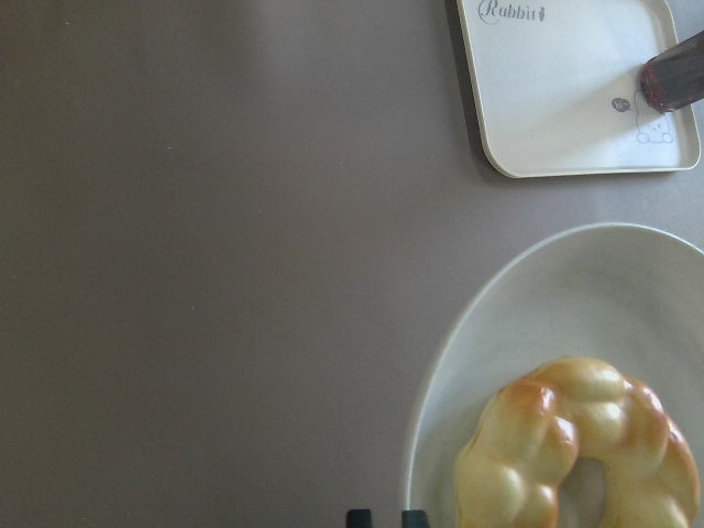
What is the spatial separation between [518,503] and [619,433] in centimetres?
5.2

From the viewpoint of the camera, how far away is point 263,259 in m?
0.381

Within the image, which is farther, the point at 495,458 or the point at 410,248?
the point at 410,248

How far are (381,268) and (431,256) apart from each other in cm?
5.0

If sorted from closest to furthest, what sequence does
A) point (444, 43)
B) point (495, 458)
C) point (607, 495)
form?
point (495, 458) < point (607, 495) < point (444, 43)

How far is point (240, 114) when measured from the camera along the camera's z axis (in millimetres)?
390

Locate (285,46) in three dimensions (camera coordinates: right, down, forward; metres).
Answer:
(-0.054, -0.178, 0.413)

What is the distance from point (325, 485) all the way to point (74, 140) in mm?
298

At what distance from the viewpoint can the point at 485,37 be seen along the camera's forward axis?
496 millimetres

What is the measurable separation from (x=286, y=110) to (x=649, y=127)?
1.385ft

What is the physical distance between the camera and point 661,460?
0.190 metres

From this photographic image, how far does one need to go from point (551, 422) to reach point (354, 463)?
24.0 cm

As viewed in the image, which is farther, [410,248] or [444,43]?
[444,43]

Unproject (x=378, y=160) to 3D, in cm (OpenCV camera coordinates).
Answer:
(2.2, -9.0, 43.1)

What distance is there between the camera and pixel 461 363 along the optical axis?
194 millimetres

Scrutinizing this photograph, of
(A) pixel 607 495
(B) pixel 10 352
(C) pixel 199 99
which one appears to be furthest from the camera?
(C) pixel 199 99

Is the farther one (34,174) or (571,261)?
(34,174)

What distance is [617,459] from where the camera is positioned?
19.0 centimetres

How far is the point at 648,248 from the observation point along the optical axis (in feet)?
0.689

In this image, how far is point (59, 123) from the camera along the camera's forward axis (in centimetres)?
34.1

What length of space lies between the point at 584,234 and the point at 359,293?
0.735ft

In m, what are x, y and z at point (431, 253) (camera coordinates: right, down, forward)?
(0.068, -0.012, 0.438)

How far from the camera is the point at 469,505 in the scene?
0.560 ft
